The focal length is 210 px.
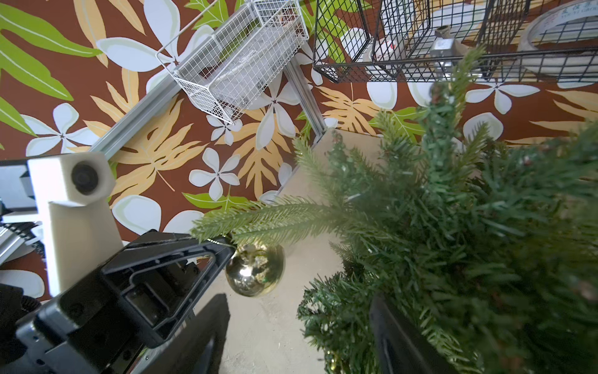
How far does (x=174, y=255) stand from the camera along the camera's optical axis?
0.481 ft

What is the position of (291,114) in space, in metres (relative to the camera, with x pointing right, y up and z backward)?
(-0.021, 0.230, -0.717)

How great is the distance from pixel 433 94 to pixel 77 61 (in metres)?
0.548

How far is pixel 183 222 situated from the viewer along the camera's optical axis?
22.73 inches

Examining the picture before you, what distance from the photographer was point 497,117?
39.6 centimetres

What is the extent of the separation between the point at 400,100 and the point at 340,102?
186 millimetres

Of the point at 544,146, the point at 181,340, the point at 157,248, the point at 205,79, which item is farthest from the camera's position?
the point at 205,79

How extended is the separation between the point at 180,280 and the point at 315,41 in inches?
20.97

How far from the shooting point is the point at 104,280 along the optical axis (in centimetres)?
13.3

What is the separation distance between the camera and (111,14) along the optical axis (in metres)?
0.376

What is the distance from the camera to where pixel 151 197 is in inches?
20.00

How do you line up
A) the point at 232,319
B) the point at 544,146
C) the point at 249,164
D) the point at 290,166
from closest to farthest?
the point at 544,146 < the point at 232,319 < the point at 249,164 < the point at 290,166

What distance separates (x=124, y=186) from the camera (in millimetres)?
464

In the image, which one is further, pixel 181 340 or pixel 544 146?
pixel 544 146

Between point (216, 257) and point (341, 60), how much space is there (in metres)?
0.531

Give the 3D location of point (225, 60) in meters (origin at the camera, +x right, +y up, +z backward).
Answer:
(-0.173, 0.281, -0.500)

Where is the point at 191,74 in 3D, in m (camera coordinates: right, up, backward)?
(-0.235, 0.229, -0.461)

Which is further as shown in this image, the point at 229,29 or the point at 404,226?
the point at 229,29

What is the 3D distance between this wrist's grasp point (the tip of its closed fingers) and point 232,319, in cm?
54.3

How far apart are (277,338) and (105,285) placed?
41.9 cm

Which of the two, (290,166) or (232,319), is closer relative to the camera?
(232,319)

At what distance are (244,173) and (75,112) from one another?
379 millimetres

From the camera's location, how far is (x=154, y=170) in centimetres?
49.5

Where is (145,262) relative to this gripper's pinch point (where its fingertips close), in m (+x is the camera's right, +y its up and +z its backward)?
(-0.103, 0.003, -0.046)

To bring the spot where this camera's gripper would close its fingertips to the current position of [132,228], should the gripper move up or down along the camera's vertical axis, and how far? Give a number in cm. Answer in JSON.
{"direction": "down", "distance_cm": 4.3}

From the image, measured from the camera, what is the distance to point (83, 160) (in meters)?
0.139

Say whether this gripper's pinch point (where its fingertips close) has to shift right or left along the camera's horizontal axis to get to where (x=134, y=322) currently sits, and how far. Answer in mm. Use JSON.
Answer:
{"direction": "left", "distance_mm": 112}
